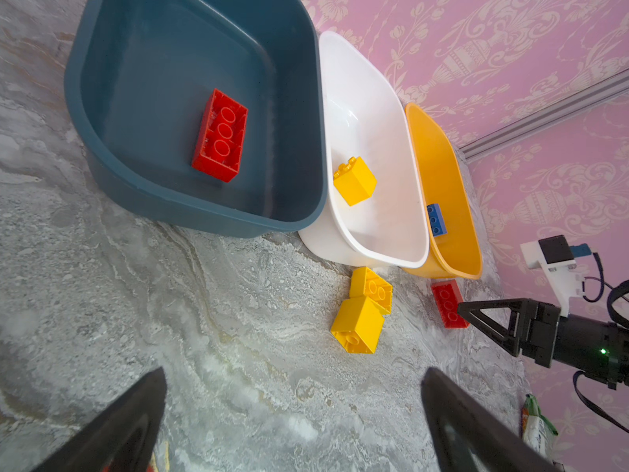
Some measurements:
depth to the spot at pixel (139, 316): 15.8 centimeters.
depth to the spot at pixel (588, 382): 61.2 centimeters.
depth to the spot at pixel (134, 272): 16.2 centimeters.
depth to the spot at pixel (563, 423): 63.0 centimeters.
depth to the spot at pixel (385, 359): 31.1 centimeters.
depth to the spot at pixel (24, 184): 13.5 centimeters.
